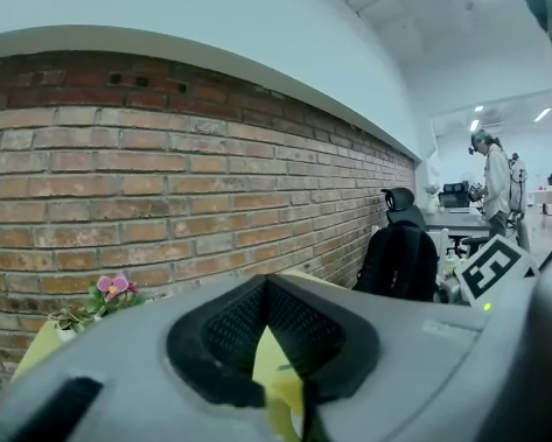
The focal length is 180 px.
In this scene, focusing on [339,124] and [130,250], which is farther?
[339,124]

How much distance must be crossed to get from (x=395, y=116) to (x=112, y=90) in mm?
1793

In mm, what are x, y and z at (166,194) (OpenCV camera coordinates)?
(-281, -62, 399)

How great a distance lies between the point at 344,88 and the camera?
0.66 metres

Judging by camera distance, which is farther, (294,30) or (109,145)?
(294,30)

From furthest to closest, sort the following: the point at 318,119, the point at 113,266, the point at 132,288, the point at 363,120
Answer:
the point at 363,120 > the point at 318,119 > the point at 113,266 > the point at 132,288

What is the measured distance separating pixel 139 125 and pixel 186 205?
0.25 m

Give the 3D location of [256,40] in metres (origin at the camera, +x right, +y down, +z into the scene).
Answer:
(-0.048, -0.529, 0.354)

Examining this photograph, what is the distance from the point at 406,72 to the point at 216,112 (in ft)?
10.91

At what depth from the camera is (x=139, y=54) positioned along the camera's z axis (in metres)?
0.25

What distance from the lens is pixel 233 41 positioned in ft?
1.03

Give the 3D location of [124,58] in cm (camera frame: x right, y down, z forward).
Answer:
(-41.4, -42.9, 25.1)

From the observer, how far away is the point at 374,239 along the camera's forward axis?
2.495 feet

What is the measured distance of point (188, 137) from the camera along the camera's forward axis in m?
0.41

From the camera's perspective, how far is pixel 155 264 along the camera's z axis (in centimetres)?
39.7

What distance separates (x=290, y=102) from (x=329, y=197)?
0.47 metres

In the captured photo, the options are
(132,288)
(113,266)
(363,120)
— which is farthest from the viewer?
(363,120)

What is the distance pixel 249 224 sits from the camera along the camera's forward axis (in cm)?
56.1

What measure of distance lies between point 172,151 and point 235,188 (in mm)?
212

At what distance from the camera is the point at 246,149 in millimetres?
531

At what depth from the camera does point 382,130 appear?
0.95 meters

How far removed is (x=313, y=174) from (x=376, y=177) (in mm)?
740

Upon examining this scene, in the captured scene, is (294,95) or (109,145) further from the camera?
(294,95)
